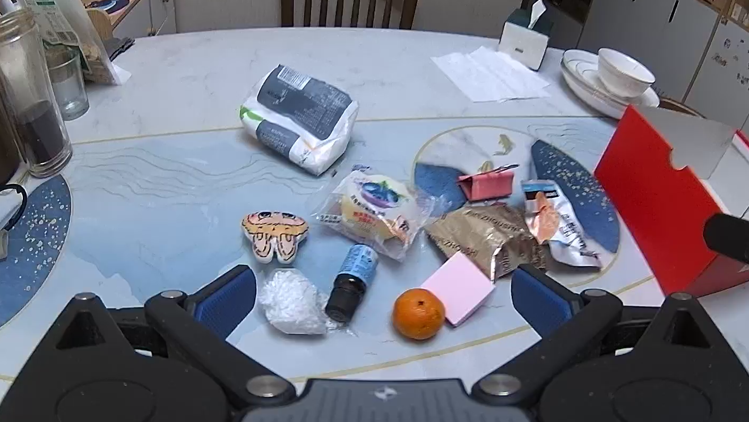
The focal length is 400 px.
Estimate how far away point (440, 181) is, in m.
0.411
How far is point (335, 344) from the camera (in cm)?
25.9
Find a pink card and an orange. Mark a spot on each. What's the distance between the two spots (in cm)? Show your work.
Pink card: pixel (457, 283), depth ≈ 28.8 cm
Orange: pixel (419, 312), depth ≈ 25.8 cm
Offset in the image plane ≈ 3.3 cm
Depth offset = 28.8 − 25.8 = 3.0 cm
Total distance = √(offset in the image plane² + depth offset²) = √(3.3² + 3.0²) = 4.5 cm
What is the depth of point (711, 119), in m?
1.599
